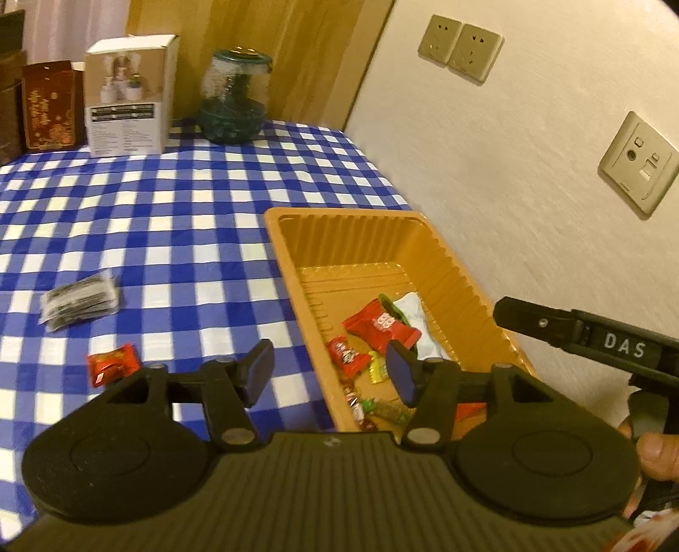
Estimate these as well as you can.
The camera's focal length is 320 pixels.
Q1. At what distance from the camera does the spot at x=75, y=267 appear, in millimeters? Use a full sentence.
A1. The distance from the camera to the spot at x=75, y=267 is 264 mm.

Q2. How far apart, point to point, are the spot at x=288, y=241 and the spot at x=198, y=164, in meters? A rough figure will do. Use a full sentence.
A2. The vector from the spot at x=288, y=241 to the spot at x=198, y=164 has a length of 0.24 m.

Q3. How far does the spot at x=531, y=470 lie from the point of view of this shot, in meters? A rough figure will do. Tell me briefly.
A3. The spot at x=531, y=470 is at a depth of 0.04 m.

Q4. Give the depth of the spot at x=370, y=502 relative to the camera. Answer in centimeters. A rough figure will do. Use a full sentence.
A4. Measured from the camera, the spot at x=370, y=502 is 4 cm away.

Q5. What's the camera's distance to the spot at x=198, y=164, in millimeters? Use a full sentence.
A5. The spot at x=198, y=164 appears at a camera distance of 449 mm.

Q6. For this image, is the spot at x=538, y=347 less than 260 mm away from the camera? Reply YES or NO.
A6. NO.

